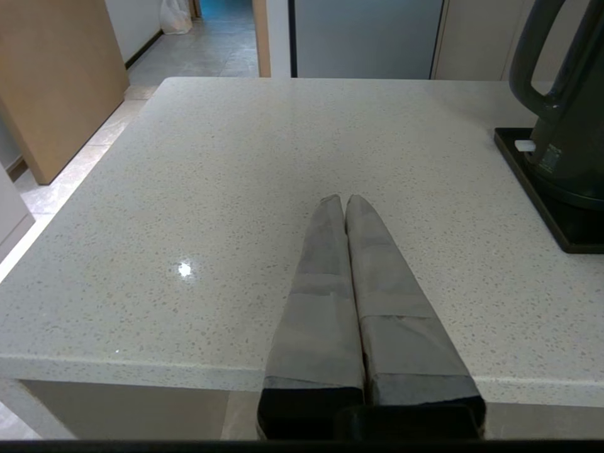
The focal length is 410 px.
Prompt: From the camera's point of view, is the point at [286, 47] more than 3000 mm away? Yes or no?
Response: no

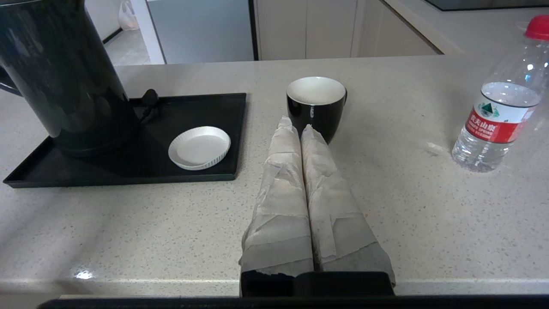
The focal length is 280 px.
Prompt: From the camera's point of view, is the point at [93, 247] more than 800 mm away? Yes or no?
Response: no

